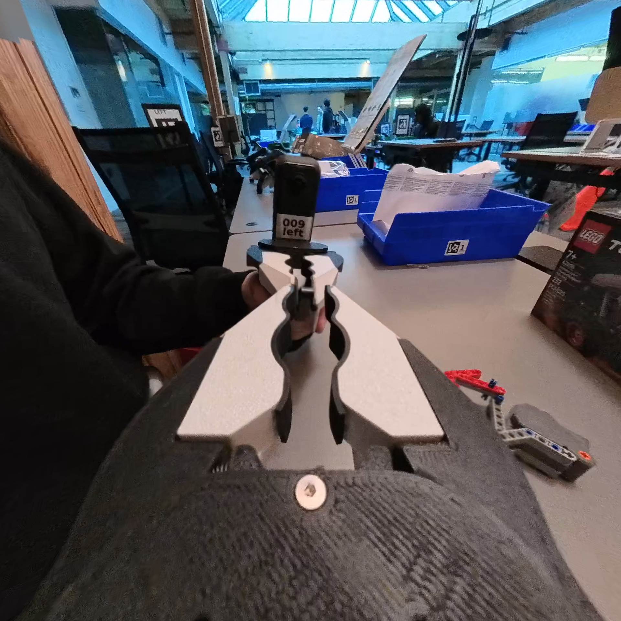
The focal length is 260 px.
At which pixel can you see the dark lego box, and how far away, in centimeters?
(584, 292), 29.3 centimeters

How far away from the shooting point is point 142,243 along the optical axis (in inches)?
50.11

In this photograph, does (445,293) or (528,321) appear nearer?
(528,321)

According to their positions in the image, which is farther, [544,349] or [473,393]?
[544,349]

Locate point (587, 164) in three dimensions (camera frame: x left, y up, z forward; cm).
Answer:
(-164.3, 86.5, 154.3)

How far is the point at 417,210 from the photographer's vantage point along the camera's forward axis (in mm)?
590

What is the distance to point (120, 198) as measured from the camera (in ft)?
3.666

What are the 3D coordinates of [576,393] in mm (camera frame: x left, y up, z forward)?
(-263, -82, 257)

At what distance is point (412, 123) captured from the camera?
174.37 inches

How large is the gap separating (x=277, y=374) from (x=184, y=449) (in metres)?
0.030

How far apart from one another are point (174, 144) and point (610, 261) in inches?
46.54

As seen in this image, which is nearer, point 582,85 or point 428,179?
point 428,179

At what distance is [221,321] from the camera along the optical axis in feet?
1.135

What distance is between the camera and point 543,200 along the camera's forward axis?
2.077 m

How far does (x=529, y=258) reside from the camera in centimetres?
51.9

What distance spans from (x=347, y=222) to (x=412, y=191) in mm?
230

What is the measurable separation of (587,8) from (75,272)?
8.738m

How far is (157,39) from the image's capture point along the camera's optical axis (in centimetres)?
471.0
